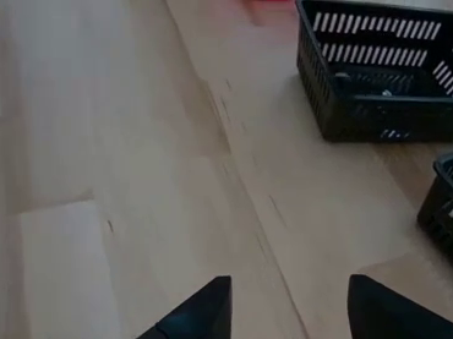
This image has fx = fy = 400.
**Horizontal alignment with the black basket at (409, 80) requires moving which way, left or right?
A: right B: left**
A

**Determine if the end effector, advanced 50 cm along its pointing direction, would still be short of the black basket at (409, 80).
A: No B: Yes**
A

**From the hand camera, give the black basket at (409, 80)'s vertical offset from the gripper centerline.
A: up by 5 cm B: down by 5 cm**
A

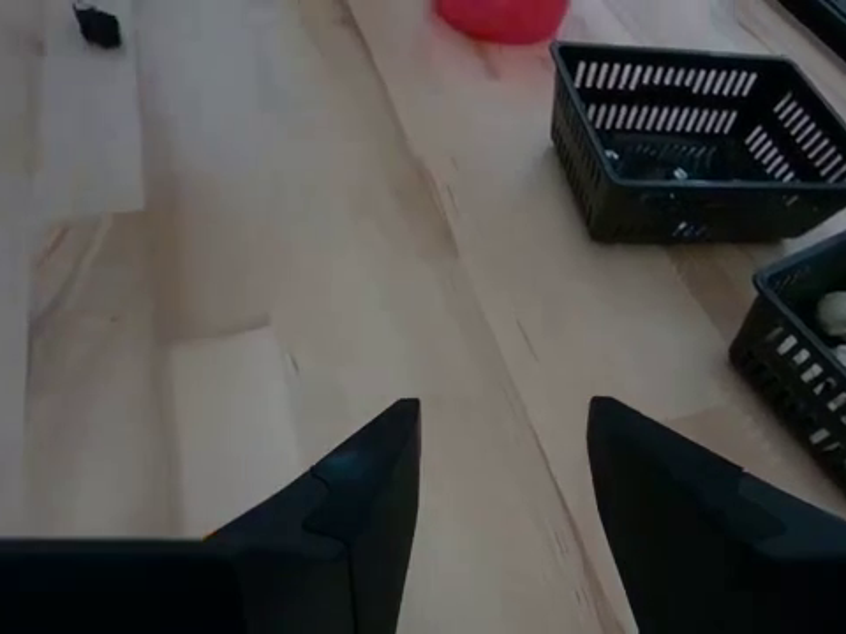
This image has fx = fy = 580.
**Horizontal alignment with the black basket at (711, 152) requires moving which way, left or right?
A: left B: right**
B

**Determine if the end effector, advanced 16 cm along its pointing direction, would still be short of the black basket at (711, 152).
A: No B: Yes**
B

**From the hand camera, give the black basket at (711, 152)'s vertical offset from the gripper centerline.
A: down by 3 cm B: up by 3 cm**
B

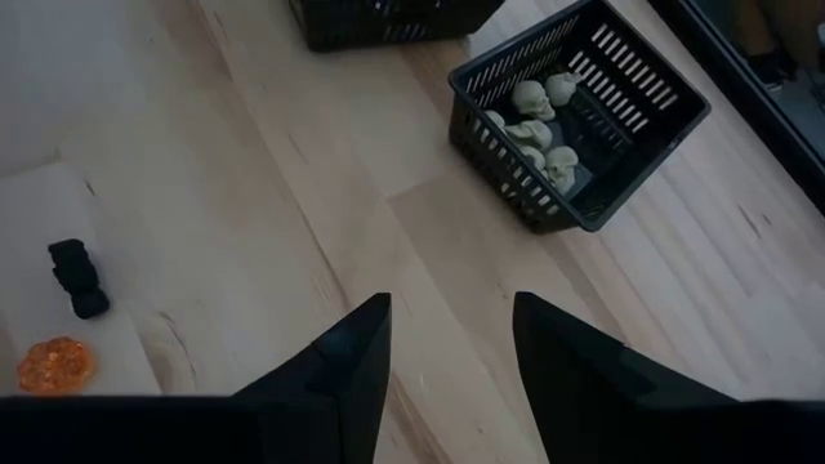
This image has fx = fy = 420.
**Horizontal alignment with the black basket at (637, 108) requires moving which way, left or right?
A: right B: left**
A

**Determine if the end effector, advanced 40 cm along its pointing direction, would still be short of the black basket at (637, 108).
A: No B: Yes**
A

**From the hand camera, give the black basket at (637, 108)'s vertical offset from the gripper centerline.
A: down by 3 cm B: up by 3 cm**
B

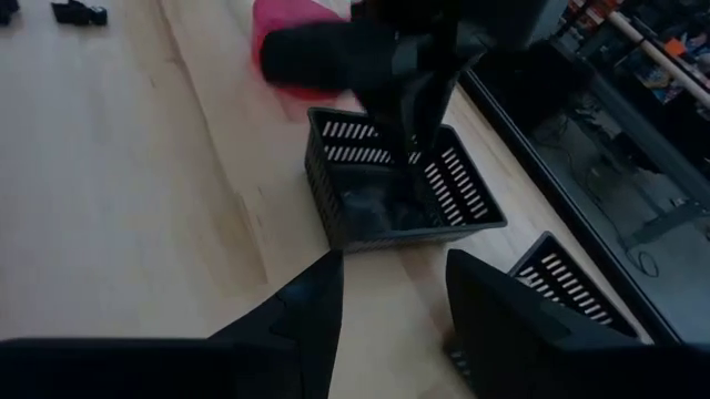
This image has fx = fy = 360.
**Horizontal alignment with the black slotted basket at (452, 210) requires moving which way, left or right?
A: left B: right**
B

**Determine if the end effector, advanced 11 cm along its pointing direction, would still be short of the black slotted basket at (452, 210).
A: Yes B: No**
A

